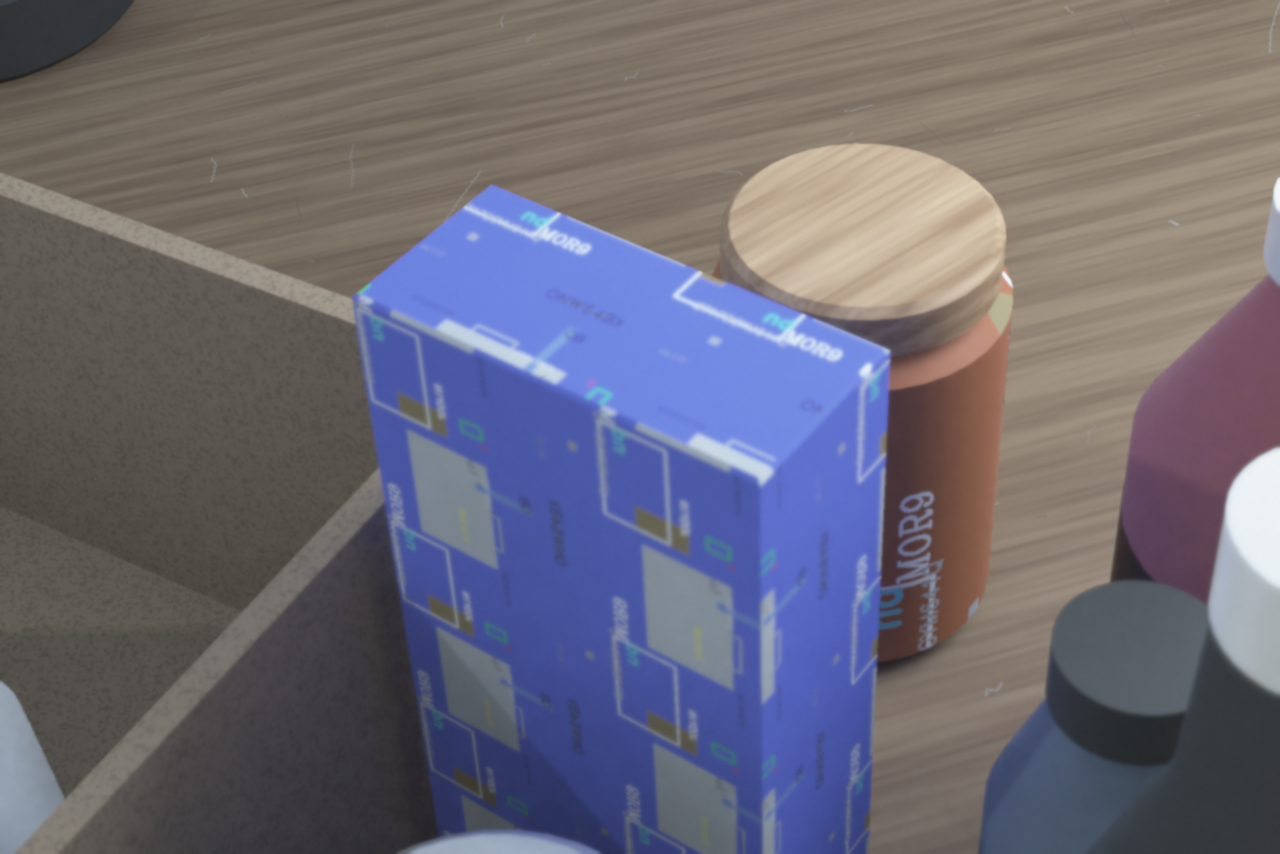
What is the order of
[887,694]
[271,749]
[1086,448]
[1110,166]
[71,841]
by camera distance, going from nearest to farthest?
[71,841] < [271,749] < [887,694] < [1086,448] < [1110,166]

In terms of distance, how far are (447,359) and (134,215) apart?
1.183 ft

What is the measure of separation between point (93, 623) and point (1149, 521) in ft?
0.939

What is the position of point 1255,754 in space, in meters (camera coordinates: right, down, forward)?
(0.078, 0.041, 0.288)

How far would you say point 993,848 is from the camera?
40.6 cm

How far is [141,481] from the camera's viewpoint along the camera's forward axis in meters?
0.572

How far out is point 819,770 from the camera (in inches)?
16.73

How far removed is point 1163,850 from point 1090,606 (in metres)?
0.079

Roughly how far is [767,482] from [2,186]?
0.249 meters

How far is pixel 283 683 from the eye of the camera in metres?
0.434

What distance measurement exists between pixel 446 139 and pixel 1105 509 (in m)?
0.258

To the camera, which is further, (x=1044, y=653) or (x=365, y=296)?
(x=1044, y=653)

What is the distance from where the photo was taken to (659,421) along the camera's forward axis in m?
0.365

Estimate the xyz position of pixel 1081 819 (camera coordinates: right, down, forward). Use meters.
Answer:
(0.075, 0.067, 0.388)

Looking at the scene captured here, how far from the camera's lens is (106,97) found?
0.769 m

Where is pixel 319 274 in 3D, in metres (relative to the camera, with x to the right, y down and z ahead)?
(-0.097, -0.046, 0.693)

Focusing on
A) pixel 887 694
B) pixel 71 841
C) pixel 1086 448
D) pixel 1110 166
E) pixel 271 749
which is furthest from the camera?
pixel 1110 166

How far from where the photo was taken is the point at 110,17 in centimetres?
79.2

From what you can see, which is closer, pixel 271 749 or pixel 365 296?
pixel 365 296

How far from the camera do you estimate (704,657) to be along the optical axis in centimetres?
39.1

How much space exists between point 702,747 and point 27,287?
0.744 feet

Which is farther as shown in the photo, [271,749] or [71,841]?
[271,749]

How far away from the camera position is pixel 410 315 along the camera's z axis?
1.270 feet
